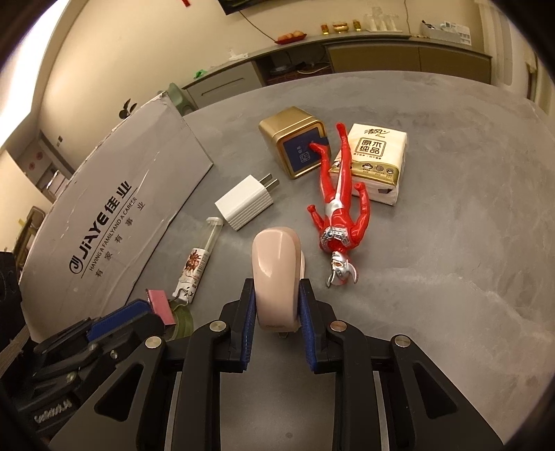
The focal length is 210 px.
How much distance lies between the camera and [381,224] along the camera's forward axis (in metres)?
0.140

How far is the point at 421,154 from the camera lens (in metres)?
0.161

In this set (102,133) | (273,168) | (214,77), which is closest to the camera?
(273,168)

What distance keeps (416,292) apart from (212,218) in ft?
0.580

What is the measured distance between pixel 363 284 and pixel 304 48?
1727 millimetres

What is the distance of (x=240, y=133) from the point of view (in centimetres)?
30.0

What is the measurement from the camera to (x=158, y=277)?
0.190m

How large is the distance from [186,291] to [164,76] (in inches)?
90.36

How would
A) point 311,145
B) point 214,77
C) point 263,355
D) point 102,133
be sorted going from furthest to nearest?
point 102,133
point 214,77
point 311,145
point 263,355

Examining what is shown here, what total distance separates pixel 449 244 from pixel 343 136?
114 millimetres

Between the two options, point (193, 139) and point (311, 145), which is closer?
point (311, 145)

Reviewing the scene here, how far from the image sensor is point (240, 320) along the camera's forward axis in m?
0.083

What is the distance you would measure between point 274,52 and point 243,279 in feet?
4.738

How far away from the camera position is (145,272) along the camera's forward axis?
200 mm

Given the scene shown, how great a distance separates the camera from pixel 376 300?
0.114 metres

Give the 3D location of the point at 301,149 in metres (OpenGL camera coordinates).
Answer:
(0.023, 0.070, -0.176)

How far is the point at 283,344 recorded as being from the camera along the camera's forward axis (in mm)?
119

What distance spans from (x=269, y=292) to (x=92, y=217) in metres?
0.172

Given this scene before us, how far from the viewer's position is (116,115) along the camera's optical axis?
193.5cm

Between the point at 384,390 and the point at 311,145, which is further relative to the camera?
the point at 311,145

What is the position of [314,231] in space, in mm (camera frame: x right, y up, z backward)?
(29, -2, -158)

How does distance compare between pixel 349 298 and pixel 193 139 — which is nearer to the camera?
pixel 349 298

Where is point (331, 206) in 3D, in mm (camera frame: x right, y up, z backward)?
(36, 15, -133)
